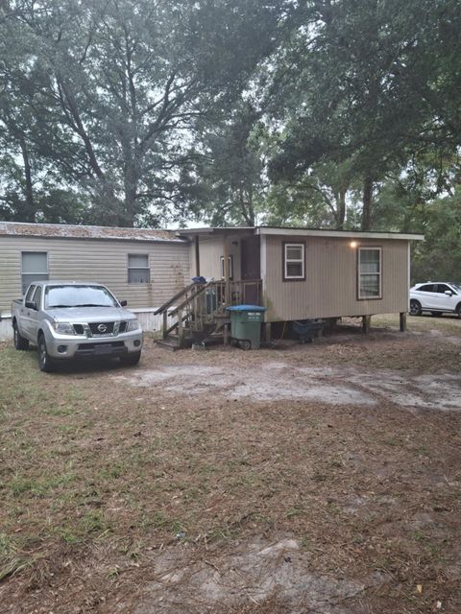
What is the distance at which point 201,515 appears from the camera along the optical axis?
9.50ft

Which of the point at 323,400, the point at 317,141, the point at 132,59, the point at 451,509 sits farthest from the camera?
the point at 132,59

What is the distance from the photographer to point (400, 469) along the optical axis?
366 centimetres

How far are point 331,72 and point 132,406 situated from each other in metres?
6.48

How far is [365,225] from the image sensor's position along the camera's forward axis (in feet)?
72.1

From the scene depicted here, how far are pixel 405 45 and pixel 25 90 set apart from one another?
20.9 metres

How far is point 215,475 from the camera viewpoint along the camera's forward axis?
11.5 feet

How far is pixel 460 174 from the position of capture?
12227mm

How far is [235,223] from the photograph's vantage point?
30.6 m

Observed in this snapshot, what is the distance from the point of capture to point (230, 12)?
8875 millimetres

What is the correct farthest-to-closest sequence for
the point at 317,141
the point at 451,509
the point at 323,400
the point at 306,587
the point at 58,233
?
the point at 58,233 → the point at 317,141 → the point at 323,400 → the point at 451,509 → the point at 306,587

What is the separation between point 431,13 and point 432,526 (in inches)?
239

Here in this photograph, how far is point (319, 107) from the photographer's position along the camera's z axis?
320 inches

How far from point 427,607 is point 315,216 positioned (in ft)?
98.4

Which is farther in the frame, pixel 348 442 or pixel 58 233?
pixel 58 233

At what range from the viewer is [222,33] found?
9.05 meters

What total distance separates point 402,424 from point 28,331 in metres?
7.25

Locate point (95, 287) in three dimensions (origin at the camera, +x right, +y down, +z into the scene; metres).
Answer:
(-2.84, -0.41, 8.97)

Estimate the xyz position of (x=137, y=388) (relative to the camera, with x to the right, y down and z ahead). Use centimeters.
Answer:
(-142, 124, 653)

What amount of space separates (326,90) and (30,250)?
28.8ft

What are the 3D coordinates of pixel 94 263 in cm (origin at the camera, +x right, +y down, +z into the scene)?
(-410, -132, 1283)

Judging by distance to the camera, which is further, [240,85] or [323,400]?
[240,85]
